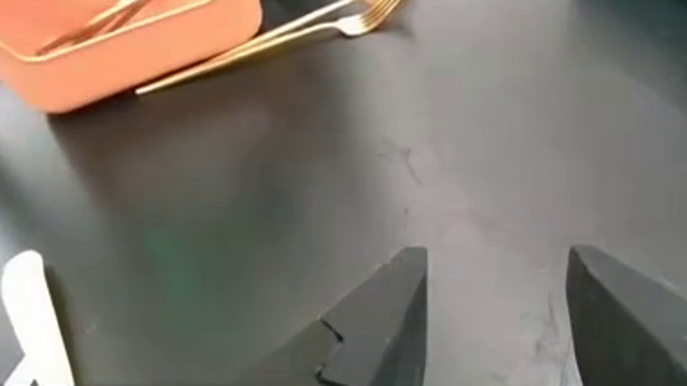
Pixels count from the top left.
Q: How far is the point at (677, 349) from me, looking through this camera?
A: 63 millimetres
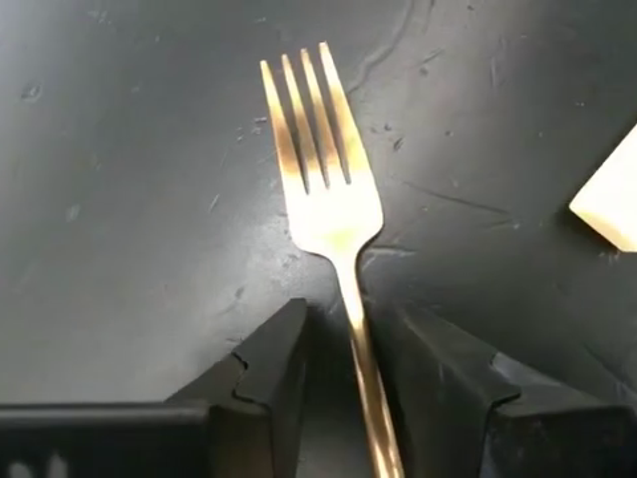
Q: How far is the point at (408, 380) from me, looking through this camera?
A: 90 millimetres
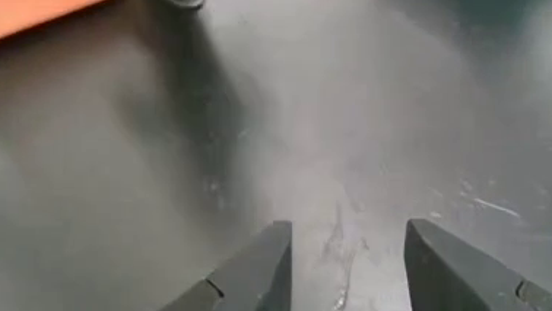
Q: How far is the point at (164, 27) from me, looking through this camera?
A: 404 millimetres
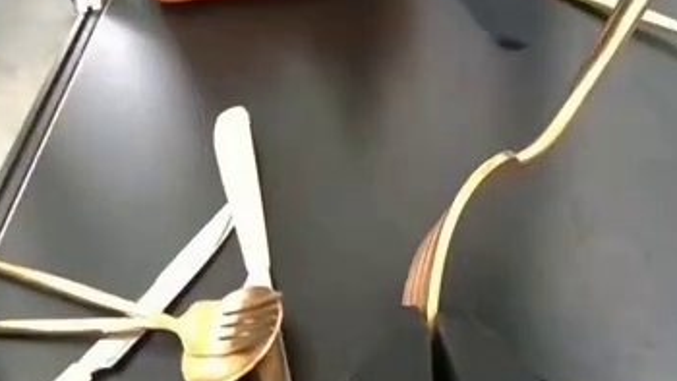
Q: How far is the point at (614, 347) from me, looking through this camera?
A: 229 millimetres
